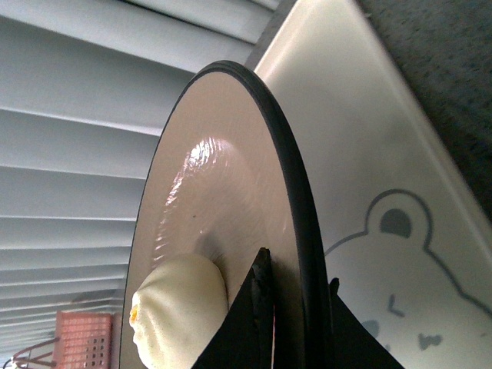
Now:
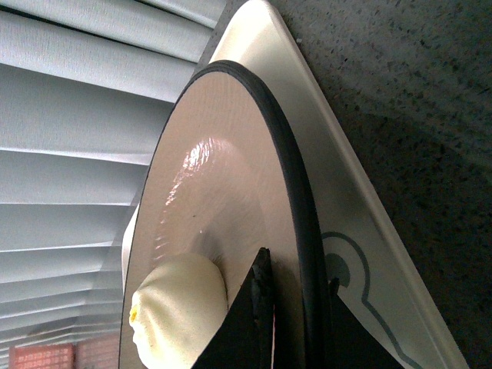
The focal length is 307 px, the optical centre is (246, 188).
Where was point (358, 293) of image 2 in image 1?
[419, 241]
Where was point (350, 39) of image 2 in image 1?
[421, 10]
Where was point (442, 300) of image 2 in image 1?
out of view
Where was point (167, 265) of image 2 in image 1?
moved
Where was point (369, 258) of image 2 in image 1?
[430, 207]
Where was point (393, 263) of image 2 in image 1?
[455, 210]
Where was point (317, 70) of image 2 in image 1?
[383, 41]
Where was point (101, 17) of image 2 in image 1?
out of view
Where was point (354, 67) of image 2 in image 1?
[423, 36]
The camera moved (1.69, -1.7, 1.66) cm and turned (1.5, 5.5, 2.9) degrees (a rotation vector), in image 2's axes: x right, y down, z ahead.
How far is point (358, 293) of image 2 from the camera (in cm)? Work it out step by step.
Same point in image 1: (419, 241)
Lens distortion: small
With the camera's turn undone = (419, 241) rotated by (-1.5, -5.5, -2.9) degrees = (385, 239)
Parallax in y = 239 - 293 = -54 px
Pixels from centre = 239 - 188 = 51 px
Depth = (focal length * move down - pixels from centre * move ahead) / parallax = (307 * (-1.7) - 51 * 1.66) / (-54) = (-521.9 - 84.66) / (-54) = -606.56 / (-54) = 11.2 cm
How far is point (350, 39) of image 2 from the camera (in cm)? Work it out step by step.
Same point in image 1: (421, 10)
Lens distortion: small
With the camera's turn undone = (421, 10) rotated by (-1.5, -5.5, -2.9) degrees = (373, 21)
Parallax in x = 373 - 350 = 23 px
Pixels from centre = 373 - 246 = 127 px
Depth = (focal length * move right - pixels from centre * move ahead) / parallax = (307 * 1.69 - 127 * 1.66) / 23 = (518.83 - 210.82) / 23 = 308.01 / 23 = 13.4 cm
